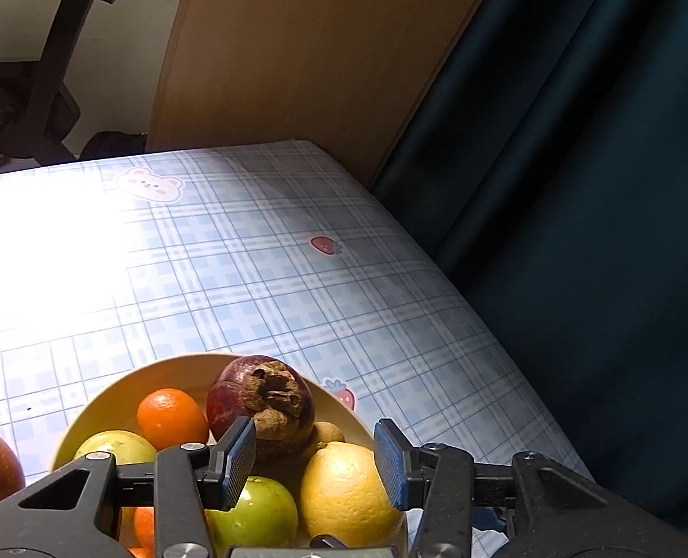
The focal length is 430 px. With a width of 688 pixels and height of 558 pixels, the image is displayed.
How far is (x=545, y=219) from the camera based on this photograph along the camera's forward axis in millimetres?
434

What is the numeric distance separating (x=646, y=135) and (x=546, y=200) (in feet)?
0.462

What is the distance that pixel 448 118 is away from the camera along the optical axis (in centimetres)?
54.4

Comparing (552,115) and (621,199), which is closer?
(621,199)

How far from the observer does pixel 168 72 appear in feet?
1.503

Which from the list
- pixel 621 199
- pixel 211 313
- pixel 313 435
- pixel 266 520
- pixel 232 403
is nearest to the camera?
pixel 266 520

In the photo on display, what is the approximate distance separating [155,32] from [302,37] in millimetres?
759

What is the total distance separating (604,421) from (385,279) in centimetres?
28.2

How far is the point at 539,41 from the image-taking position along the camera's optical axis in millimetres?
435

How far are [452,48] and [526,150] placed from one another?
0.162 meters

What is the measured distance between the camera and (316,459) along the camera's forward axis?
0.213m

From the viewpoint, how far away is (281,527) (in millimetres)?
176

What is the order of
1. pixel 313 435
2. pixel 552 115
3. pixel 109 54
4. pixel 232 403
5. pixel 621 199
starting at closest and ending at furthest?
pixel 232 403, pixel 313 435, pixel 621 199, pixel 552 115, pixel 109 54

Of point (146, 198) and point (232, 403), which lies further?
point (146, 198)

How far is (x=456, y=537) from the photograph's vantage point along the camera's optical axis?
0.207 ft

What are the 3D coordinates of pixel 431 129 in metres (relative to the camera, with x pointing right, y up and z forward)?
(0.120, 0.205, 0.558)

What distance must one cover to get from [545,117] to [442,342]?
11.53 inches

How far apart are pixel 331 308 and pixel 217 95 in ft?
1.066

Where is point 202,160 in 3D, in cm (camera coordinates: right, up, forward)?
(-15.1, 13.2, 44.2)

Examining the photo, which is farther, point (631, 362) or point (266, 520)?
point (631, 362)

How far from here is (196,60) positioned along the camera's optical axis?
0.453 meters

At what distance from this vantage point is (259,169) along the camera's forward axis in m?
0.465

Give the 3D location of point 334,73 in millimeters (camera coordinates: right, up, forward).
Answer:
(-8, 258, 498)
